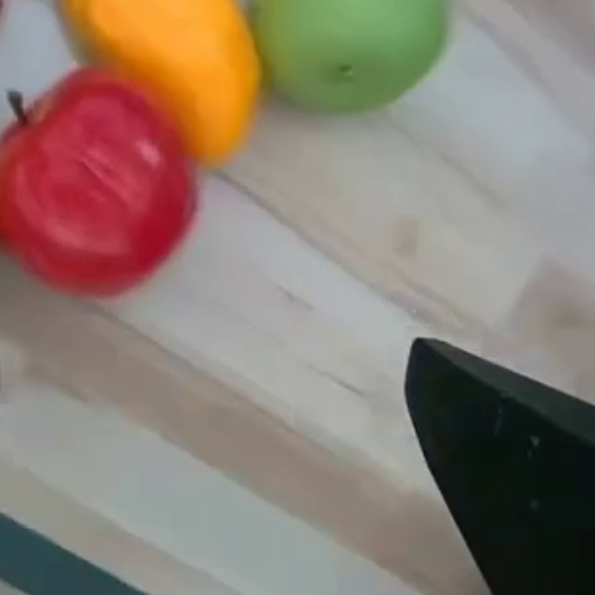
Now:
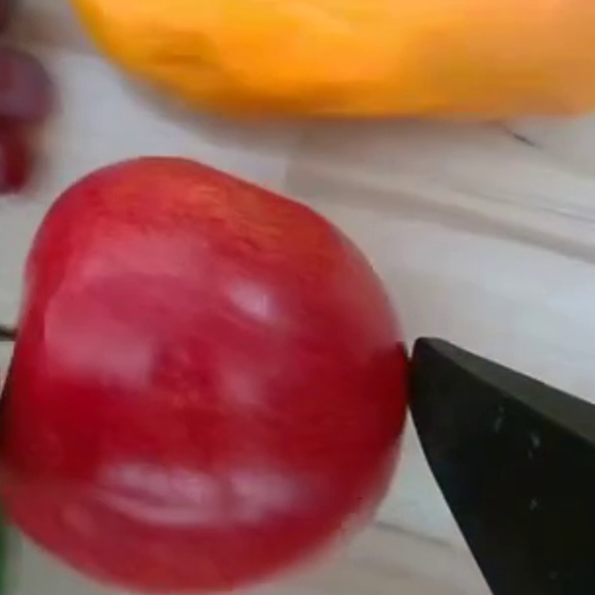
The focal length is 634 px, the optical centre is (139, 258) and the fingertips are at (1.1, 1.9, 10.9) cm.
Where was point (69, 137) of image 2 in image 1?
[1, 38]
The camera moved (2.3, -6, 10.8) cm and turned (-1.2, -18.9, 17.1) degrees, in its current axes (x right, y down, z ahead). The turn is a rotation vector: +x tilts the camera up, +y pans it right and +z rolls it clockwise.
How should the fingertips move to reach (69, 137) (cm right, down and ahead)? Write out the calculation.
Match in image 1: (1, 38)
Lens distortion: small
Without the rotation = (1, 38) rotated by (1.2, 18.9, -17.1) degrees = (150, 49)
Disparity in y = 49 - 137 = -88 px
Pixels from centre = 49 - 258 = -209 px
Depth = (focal length · move down - pixels from centre · move ahead) / disparity = (634 · (-6) - (-209) · 10.8) / (-88) = (-3804 - (-2257.2)) / (-88) = -1546.8 / (-88) = 17.6 cm
Right of the camera = (x - centre x) · depth / focal length = (69 - 139) · 17.6 / 634 = -1.9 cm
Down from the camera = (y - centre y) · depth / focal length = (137 - 258) · 17.6 / 634 = -3.4 cm
From the fingertips = (right, down, depth) - fingertips = (-1.9, -3.4, 17.6) - (1.1, 1.9, 10.9) = (-3.0, -5.3, 6.7) cm
If I closed now, would that point be between the fingertips? no
